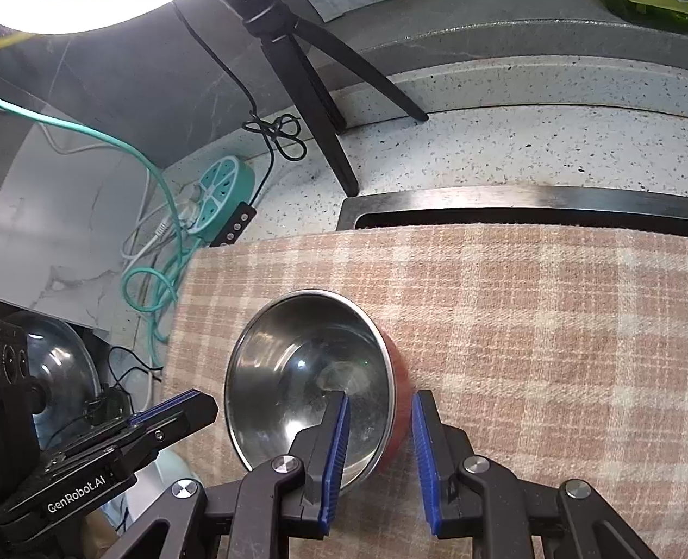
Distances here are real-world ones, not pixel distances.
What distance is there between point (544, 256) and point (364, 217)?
162 mm

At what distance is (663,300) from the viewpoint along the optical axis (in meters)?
0.121

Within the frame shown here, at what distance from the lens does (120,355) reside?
0.504 m

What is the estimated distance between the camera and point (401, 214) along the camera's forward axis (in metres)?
0.272

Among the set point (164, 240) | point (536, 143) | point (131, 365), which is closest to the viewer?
point (536, 143)

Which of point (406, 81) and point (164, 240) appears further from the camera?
point (164, 240)

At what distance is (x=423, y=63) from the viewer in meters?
0.251

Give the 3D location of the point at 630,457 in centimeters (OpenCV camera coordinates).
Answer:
(14.4, 8.7, 10.5)

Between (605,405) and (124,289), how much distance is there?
496mm

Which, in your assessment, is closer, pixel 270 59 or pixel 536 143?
pixel 270 59

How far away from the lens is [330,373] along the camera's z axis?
17.0cm

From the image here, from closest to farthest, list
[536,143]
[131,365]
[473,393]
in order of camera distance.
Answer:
[473,393] < [536,143] < [131,365]

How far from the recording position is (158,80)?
31.0 cm

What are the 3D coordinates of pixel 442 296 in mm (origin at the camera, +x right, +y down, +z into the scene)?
(59, 10, 197)

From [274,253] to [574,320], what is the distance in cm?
23.3

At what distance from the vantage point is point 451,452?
7.8 cm

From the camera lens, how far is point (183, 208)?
39.4 cm

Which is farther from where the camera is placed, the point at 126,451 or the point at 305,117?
the point at 305,117

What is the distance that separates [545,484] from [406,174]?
0.855ft

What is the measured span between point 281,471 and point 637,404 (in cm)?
17.2

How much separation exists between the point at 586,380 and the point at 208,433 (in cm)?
30.0

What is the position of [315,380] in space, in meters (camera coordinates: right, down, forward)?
(-0.016, 0.053, 0.174)

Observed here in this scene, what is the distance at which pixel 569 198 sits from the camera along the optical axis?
19.8 cm
